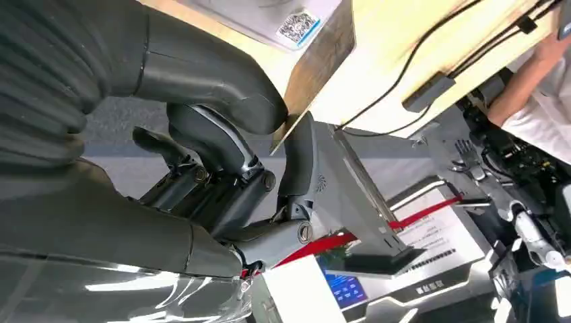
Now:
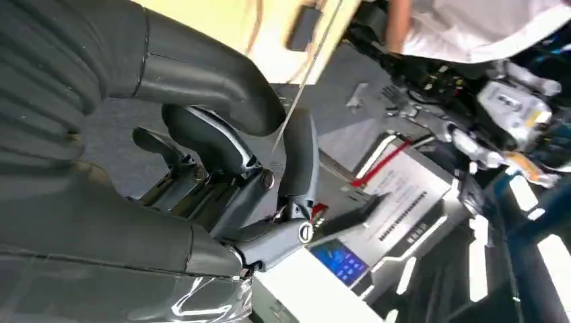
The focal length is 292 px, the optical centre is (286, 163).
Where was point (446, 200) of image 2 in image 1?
[474, 267]
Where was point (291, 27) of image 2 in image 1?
[416, 89]
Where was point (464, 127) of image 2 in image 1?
[533, 213]
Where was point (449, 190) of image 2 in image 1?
[481, 259]
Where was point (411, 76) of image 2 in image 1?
[494, 140]
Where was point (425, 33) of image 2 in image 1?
[538, 117]
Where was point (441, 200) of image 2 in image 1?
[469, 265]
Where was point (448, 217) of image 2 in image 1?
[469, 284]
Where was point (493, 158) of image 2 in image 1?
[554, 258]
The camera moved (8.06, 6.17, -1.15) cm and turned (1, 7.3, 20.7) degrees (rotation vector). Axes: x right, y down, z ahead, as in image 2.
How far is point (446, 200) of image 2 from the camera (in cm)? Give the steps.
Match in image 1: (474, 267)
Lens distortion: small
Corrected for the turn = (474, 267) rotated by (-1, -7.3, -20.7) degrees = (449, 203)
Disparity in x = 449 - 446 = 3 px, too small to triangulate
Depth ≈ 653.4 cm
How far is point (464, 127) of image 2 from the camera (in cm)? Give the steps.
Match in image 1: (533, 213)
Lens distortion: small
Corrected for the turn = (533, 213) rotated by (-1, -7.3, -20.7) degrees = (478, 137)
Disparity in x = 478 - 464 = 14 px
Pixels from centre = 478 - 286 = 192 px
Depth = (focal length × move right - pixels from centre × move ahead) / disparity = (292 × 8.06 - 192 × (-1.15)) / 14 = (2353.52 - (-220.8)) / 14 = 2574.32 / 14 = 183.9 cm
